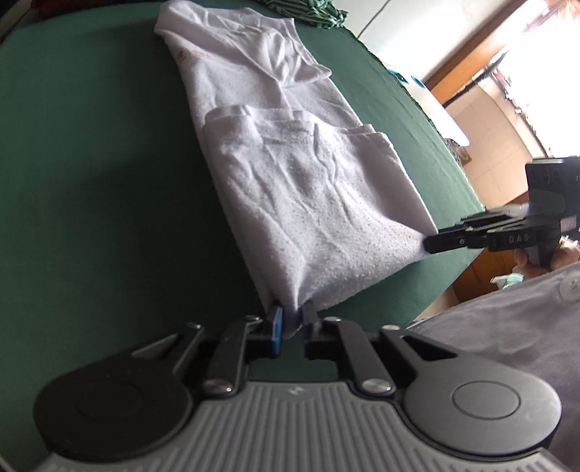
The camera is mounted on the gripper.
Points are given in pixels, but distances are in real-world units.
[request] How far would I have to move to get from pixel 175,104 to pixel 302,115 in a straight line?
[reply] 11.9 centimetres or so.
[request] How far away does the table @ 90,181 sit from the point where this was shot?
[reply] I'd say 14.6 centimetres.
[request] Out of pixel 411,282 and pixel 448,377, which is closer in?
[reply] Should be pixel 448,377.
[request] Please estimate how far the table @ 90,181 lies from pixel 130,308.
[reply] Around 9.6 centimetres, point to point.
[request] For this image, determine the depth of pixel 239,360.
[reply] Around 7.0 centimetres.
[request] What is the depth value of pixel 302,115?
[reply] The camera is 20.9 centimetres from pixel 302,115.
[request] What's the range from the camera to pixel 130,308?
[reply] Its depth is about 13.3 centimetres.
